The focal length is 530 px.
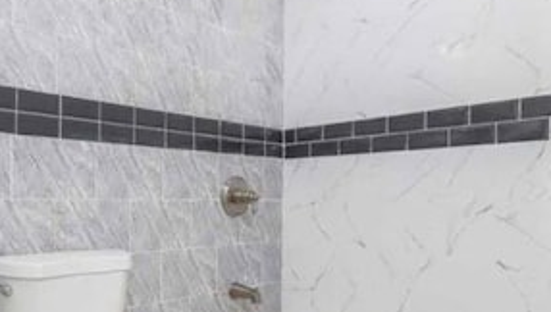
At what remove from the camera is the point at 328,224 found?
2.10m

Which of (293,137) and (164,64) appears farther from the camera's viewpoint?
(293,137)

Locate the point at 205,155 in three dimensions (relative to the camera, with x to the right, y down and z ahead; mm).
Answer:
(-263, -2, 1920)

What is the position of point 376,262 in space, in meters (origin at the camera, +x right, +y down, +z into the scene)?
(0.34, 0.38, 1.98)

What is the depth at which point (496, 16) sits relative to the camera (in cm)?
160

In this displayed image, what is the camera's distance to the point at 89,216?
1559 millimetres

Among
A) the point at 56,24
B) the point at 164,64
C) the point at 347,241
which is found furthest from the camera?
the point at 347,241

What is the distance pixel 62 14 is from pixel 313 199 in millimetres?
1162

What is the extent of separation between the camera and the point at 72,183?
1527 millimetres

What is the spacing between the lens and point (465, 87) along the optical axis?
1.80 metres

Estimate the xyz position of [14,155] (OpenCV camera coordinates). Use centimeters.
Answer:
(-74, -1, 140)

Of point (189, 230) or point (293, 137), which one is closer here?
point (189, 230)

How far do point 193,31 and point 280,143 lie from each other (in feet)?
2.34

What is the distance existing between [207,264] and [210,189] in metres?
0.27

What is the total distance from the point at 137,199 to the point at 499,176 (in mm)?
1106

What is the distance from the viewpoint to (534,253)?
1.67m

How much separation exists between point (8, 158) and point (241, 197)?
90cm

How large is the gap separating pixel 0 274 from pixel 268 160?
1.17m

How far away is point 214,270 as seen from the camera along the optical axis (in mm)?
1862

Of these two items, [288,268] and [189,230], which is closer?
[189,230]

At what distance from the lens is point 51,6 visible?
144 cm

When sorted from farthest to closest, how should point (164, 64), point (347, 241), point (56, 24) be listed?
1. point (347, 241)
2. point (164, 64)
3. point (56, 24)

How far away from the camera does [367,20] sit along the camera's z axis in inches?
73.9
